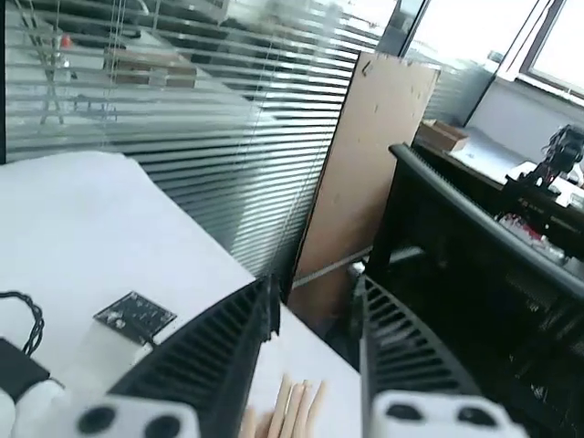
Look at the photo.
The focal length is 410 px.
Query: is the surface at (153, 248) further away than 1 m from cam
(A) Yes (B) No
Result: (B)
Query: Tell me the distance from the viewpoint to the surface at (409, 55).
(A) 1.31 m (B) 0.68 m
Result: (A)
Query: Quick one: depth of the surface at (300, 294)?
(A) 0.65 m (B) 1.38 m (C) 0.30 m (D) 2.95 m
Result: (B)
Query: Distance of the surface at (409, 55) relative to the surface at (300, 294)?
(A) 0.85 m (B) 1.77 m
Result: (A)
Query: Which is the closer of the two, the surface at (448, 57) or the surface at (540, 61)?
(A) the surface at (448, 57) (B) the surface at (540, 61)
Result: (A)
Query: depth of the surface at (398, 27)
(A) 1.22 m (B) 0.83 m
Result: (A)
